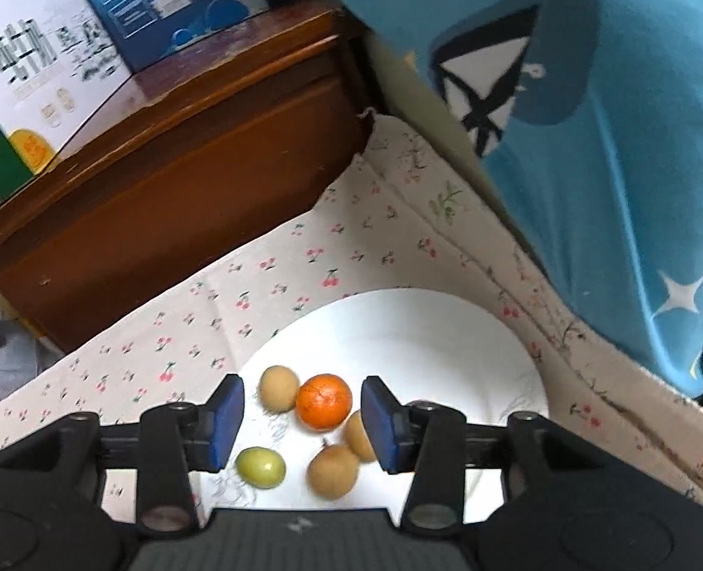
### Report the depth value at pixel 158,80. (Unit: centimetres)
38.6 cm

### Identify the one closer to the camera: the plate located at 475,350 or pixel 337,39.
the plate located at 475,350

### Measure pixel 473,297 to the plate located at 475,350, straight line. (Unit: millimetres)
36 mm

